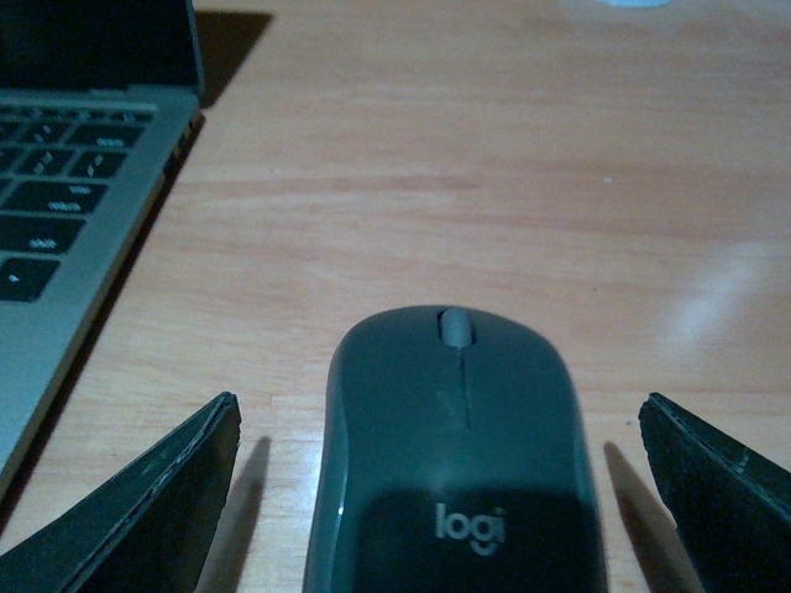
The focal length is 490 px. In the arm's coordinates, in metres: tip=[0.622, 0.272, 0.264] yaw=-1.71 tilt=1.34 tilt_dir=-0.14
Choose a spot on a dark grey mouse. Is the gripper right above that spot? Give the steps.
Dark grey mouse: pixel (456, 458)
Spot straight below the gripper: (434, 412)
Error right in the picture ≈ 0.003 m
Error up in the picture ≈ -0.014 m
Picture right, in the arm's axes = (cos(yaw), sin(yaw)) = (cos(-1.71), sin(-1.71)) = (-0.139, -0.990)
Picture up, in the arm's axes = (-sin(yaw), cos(yaw)) = (0.990, -0.139)
Move = error right × picture right + error up × picture up = 0.003 × (-0.139, -0.990) + (-0.014) × (0.990, -0.139) = (-0.014, -0.001) m
New position = tip + move = (0.622, 0.272) + (-0.014, -0.001) = (0.608, 0.271) m
Distance to move = √((-0.014)² + (-0.001)²) = 0.014 m
Lined up (within 0.02 m)? 0.014 < 0.02, so yes
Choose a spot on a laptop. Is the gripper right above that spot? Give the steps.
Laptop: pixel (74, 236)
Spot straight below the gripper: (434, 412)
Error right in the picture ≈ -0.106 m
Error up in the picture ≈ 0.063 m
Picture right, in the arm's axes = (cos(yaw), sin(yaw)) = (cos(-1.71), sin(-1.71)) = (-0.139, -0.990)
Picture up, in the arm's axes = (-sin(yaw), cos(yaw)) = (0.990, -0.139)
Move = error right × picture right + error up × picture up = -0.106 × (-0.139, -0.990) + 0.063 × (0.990, -0.139) = (0.077, 0.096) m
New position = tip + move = (0.622, 0.272) + (0.077, 0.096) = (0.699, 0.368) m
Distance to move = √(0.077² + 0.096²) = 0.123 m
Lined up (within 0.02 m)? 0.123 ≥ 0.02, so no
